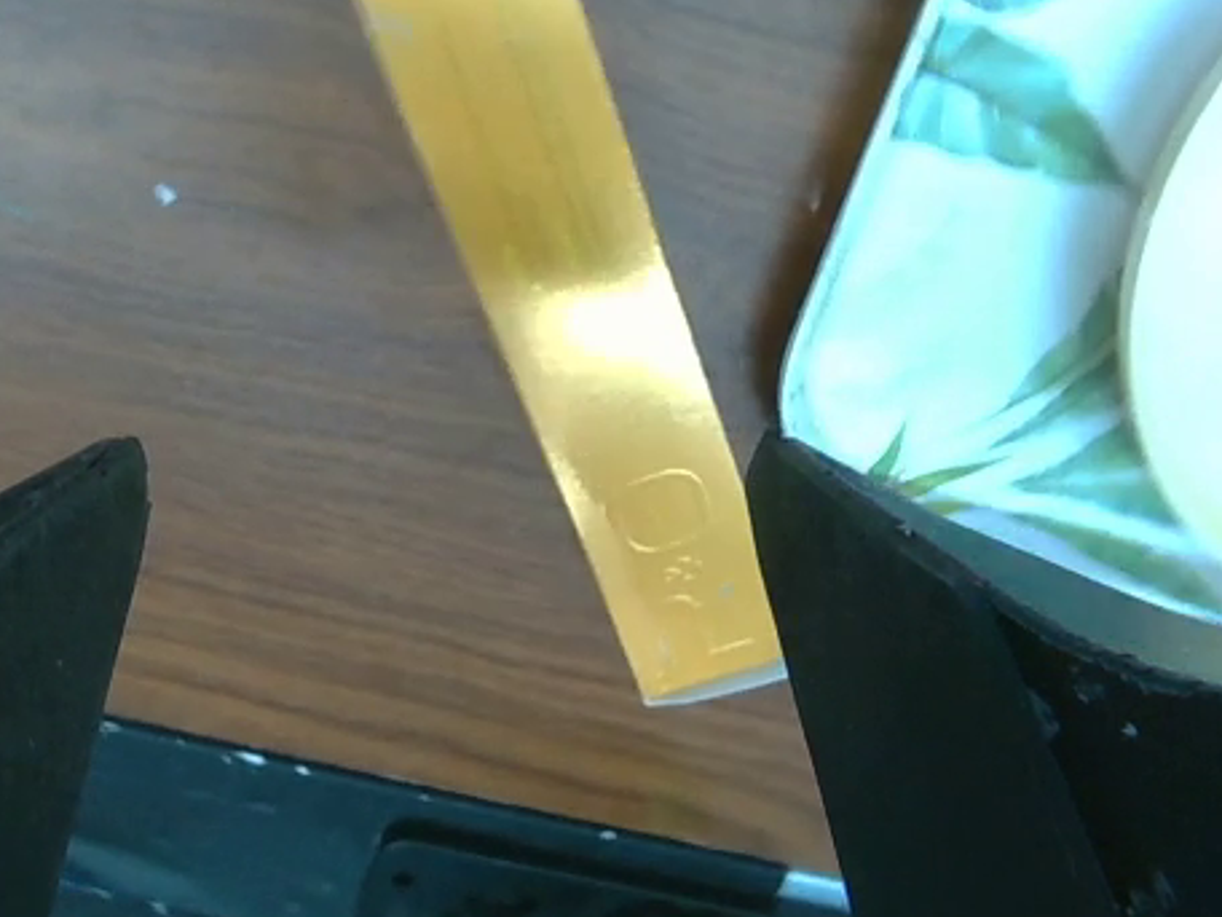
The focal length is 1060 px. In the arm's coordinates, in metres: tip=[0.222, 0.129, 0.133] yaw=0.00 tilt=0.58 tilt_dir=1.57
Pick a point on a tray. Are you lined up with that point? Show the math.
Tray: at (917, 221)
Where the gripper would land: (450, 256)
Offset right in the picture ≈ 0.118 m
Offset up in the picture ≈ 0.010 m
Picture right, in the arm's axes = (cos(yaw), sin(yaw)) = (cos(0.00), sin(0.00)) = (1.000, 0.000)
Picture up, in the arm's axes = (-sin(yaw), cos(yaw)) = (0.000, 1.000)
Move = offset right × picture right + offset up × picture up = 0.118 × (1.000, 0.000) + 0.010 × (0.000, 1.000) = (0.118, 0.010) m
Goal = tip + move = (0.222, 0.129) + (0.118, 0.010) = (0.340, 0.139) m
Distance to move = √(0.118² + 0.010²) = 0.118 m
Lined up (within 0.02 m)? 0.118 ≥ 0.02, so no
